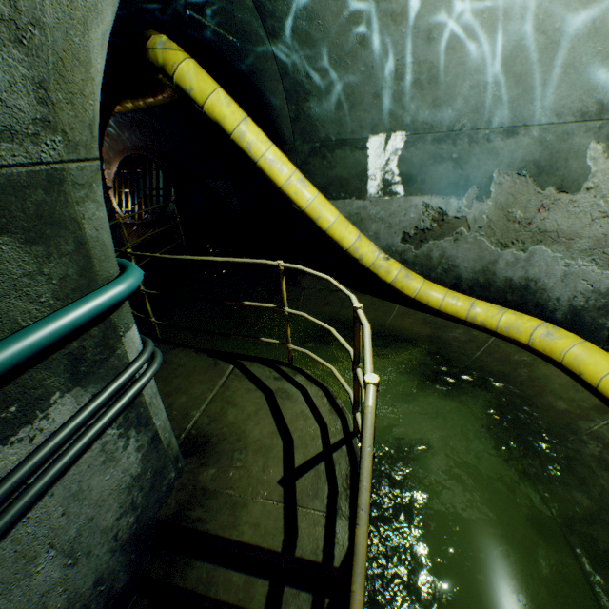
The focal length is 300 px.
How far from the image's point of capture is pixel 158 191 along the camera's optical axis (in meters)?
11.4

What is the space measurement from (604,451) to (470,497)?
1475 mm

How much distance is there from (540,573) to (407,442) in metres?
1.45

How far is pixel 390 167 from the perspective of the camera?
5.04m

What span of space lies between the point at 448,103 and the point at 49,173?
184 inches

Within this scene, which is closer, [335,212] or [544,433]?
[544,433]

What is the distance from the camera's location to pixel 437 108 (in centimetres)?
421

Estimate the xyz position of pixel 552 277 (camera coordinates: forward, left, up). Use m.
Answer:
(4.06, -3.31, 0.36)

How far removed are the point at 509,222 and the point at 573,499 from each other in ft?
11.0

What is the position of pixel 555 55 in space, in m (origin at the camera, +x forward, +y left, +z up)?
(3.12, -2.57, 2.55)

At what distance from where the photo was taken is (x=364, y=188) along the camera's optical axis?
537 cm

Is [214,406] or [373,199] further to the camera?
[373,199]

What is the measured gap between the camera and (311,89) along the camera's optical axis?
459cm

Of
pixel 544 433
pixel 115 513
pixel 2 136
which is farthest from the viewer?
pixel 544 433

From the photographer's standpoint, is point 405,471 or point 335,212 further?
point 335,212

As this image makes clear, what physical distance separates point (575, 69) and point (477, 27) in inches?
43.1

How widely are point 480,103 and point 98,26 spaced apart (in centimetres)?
433

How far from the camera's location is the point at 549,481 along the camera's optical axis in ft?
9.84

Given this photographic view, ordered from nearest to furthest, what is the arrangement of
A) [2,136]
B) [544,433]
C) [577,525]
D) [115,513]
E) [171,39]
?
[2,136] → [115,513] → [577,525] → [544,433] → [171,39]

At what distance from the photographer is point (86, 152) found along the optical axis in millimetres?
1365

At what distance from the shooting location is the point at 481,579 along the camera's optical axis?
2.48 meters

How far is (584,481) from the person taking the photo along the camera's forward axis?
2953mm

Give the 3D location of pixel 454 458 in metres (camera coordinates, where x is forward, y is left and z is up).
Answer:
(3.42, -1.68, -1.73)
